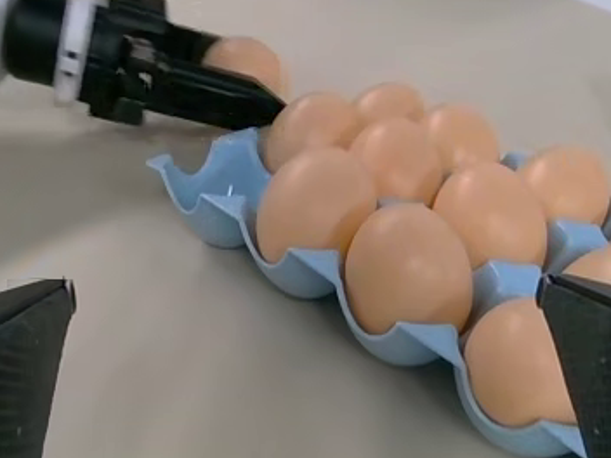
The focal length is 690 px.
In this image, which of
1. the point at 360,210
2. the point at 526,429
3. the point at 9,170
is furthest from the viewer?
the point at 9,170

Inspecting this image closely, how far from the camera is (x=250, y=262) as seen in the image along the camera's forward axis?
0.945ft

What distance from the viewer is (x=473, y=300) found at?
0.24m

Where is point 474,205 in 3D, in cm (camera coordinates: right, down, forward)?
(6.4, -0.9, 26.3)

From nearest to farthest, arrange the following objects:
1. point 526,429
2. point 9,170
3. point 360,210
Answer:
1. point 526,429
2. point 360,210
3. point 9,170

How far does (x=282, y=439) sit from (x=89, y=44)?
0.698 ft

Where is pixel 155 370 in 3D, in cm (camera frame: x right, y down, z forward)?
(-5.0, 4.7, 22.6)

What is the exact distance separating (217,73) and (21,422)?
0.28 m

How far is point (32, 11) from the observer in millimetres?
323

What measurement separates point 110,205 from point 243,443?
148mm

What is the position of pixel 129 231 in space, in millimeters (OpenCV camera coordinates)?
(-77, 1, 296)

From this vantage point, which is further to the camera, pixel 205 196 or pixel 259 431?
pixel 205 196

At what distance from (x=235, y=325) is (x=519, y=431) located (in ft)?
0.34

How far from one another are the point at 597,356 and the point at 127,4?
31.1 centimetres

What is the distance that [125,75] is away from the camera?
33.1cm

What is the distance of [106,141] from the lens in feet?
1.20

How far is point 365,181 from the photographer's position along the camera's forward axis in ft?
0.86

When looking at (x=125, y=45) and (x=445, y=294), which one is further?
(x=125, y=45)

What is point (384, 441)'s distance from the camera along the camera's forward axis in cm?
21.3

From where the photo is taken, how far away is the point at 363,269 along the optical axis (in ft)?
0.76

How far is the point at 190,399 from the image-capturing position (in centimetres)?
21.6

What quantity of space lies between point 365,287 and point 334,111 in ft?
0.37

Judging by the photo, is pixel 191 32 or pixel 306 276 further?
pixel 191 32
